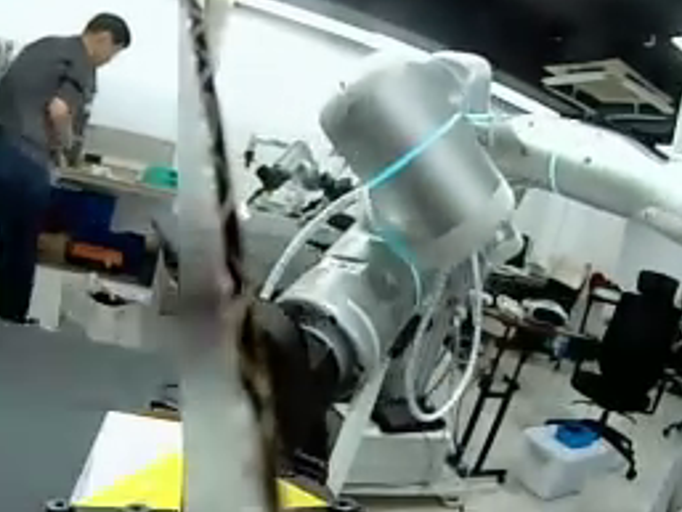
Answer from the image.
- Roughly how far is pixel (x=380, y=6) from pixel (x=104, y=160) in the actual scene? Use a full sentence.
- Taking depth into account, pixel (x=380, y=6) and pixel (x=104, y=160) are 2.87 m apart.
- Which object lies further away from the lens, pixel (x=378, y=454) or pixel (x=54, y=290)? Use a full sentence.
- Between pixel (x=378, y=454) and pixel (x=54, y=290), the one lying at greater depth is pixel (x=54, y=290).
- What's the distance to pixel (x=380, y=6) from the camera position? Use a full sentence.
- The range from the camera to pixel (x=380, y=6) is 4.85 m.
- Pixel (x=606, y=415) is how far from pixel (x=311, y=179)? Use a full sentence.
- A string stretched from pixel (x=311, y=179) to pixel (x=606, y=415) would measure 2.32 m.
- Distance from pixel (x=54, y=290) to pixel (x=640, y=242)? Use a full sentence.
- Measured in 3D, the distance from pixel (x=640, y=242) to pixel (x=54, y=290) is 5.72 m.
- Quick sanity check: pixel (x=640, y=242) more than 11 m out from the camera? (yes/no)
- No
- Depth-wise, which is further back, pixel (x=606, y=415) or pixel (x=104, y=160)? Use a full sentence.
- Of pixel (x=606, y=415) and pixel (x=104, y=160), the more distant from the viewpoint is pixel (x=104, y=160).
- Tell me the distance from the viewpoint to pixel (x=311, y=179). Use a full sentence.
- From the look of it, pixel (x=311, y=179) is 2.19 m from the camera.
